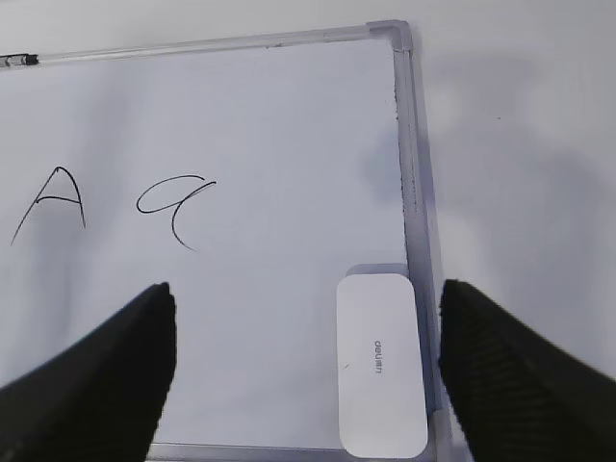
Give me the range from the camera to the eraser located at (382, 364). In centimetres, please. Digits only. 35.2
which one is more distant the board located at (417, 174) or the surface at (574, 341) board located at (417, 174)
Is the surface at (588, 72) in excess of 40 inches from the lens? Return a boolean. False
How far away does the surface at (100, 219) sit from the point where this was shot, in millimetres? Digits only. 471
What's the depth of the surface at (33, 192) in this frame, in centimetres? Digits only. 49.5
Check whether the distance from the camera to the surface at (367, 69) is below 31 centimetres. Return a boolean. False
